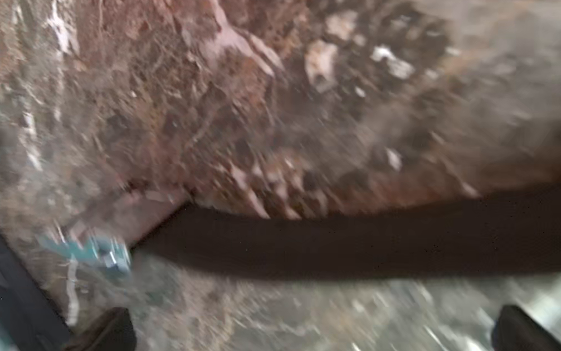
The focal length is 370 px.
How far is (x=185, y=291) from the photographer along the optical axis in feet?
0.81

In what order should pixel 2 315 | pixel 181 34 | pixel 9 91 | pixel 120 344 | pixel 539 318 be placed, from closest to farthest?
pixel 120 344 < pixel 539 318 < pixel 181 34 < pixel 9 91 < pixel 2 315

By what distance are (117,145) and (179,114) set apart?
0.06 m

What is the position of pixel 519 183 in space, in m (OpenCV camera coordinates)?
(0.071, 0.002, 0.108)

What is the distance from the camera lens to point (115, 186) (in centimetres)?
24.7

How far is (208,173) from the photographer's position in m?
0.19

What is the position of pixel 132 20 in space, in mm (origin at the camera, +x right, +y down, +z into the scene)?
(-69, -69, 177)

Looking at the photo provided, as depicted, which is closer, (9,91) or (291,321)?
(291,321)

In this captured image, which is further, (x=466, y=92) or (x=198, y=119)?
(x=198, y=119)

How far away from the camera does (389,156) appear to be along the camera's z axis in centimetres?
12.8

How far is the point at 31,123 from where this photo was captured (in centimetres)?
28.3

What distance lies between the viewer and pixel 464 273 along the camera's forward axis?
12.7cm

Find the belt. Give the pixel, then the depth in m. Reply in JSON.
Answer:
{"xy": [481, 236], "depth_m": 0.120}

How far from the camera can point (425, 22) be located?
0.10 metres

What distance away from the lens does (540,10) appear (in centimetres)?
8.7

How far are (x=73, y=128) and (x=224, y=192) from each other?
0.13 meters

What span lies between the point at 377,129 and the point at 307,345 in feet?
0.38

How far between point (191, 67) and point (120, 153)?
0.288ft
